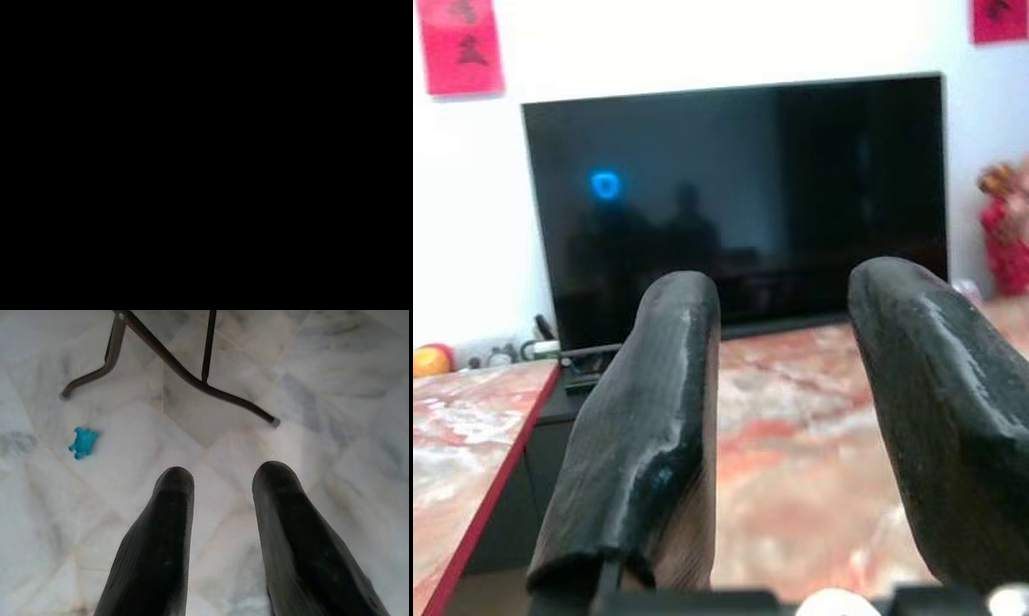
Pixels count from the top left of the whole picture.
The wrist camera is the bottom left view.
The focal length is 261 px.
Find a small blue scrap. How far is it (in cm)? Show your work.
Pixel: (84, 441)
Edge pixels: (78, 459), (88, 427)
Apparent span = √((88 - 78)² + (459 - 427)²) = 34 px
Real span ≈ 9.5 cm
Depth = focal length × real span / apparent span = 261 × 9.5 / 34 = 72.9 cm
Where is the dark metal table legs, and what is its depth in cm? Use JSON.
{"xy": [188, 374], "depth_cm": 55.5}
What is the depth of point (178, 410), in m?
0.752
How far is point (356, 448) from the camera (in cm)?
69.6
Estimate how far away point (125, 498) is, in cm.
69.6
